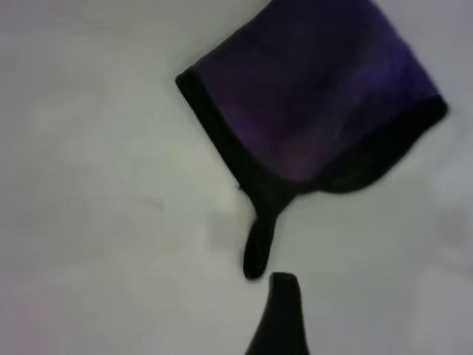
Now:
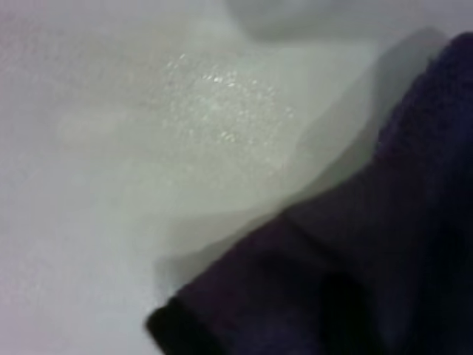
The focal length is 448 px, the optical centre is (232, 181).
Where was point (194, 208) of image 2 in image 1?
[211, 44]
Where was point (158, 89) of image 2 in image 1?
out of view
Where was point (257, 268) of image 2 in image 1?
[238, 57]
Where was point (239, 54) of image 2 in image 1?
out of view
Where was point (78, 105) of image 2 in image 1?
out of view
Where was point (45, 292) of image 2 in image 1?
[142, 84]
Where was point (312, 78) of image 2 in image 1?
out of view
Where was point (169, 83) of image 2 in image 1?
out of view
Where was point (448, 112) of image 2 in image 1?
out of view
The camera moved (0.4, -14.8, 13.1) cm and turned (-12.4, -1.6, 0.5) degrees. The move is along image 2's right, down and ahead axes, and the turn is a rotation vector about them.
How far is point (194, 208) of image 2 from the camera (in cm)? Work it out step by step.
Match in image 1: (211, 44)
Lens distortion: small
Without the rotation = (211, 44) rotated by (12.4, 1.6, -0.5) degrees = (220, -71)
Parallax in y = -71 - 208 = -279 px
Pixels from centre = -71 - 181 = -252 px
Depth = (focal length * move down - pixels from centre * move ahead) / parallax = (448 * (-14.8) - (-252) * 13.1) / (-279) = (-6630.4 - (-3301.2)) / (-279) = -3329.2 / (-279) = 11.9 cm
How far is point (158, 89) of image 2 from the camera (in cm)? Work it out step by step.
Match in image 1: out of view, so can't triangulate
Estimated depth: about 11.1 cm
